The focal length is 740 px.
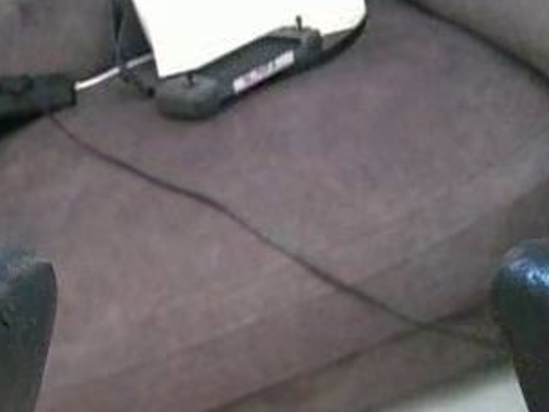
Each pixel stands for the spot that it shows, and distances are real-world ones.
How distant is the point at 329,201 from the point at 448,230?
0.386ft

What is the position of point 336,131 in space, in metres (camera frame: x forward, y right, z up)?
(0.752, 0.062, 0.075)

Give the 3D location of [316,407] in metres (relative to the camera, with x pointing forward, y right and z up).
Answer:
(0.843, 0.049, -0.233)

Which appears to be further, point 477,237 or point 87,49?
point 87,49

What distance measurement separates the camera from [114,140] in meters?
0.811

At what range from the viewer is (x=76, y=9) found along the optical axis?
0.957m

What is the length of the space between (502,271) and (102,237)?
646mm

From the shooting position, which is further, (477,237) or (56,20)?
(56,20)

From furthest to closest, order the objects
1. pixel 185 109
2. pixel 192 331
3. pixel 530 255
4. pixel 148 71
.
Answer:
pixel 148 71 → pixel 185 109 → pixel 192 331 → pixel 530 255

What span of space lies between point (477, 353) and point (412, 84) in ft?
1.060

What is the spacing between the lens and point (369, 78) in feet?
2.644

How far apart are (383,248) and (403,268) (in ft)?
0.100

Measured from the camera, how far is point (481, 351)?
0.863m

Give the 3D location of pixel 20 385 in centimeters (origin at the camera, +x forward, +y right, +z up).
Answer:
(8.6, -3.1, -2.2)

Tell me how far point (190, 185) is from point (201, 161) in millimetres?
32

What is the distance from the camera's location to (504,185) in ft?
2.342

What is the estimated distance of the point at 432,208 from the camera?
70.8 centimetres

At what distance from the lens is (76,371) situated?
0.687 metres

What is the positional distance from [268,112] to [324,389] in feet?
1.032

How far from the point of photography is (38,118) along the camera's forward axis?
92.1 cm

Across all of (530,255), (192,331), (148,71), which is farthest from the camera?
(148,71)

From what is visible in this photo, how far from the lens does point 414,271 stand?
2.373ft

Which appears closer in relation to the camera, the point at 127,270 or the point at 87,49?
the point at 127,270
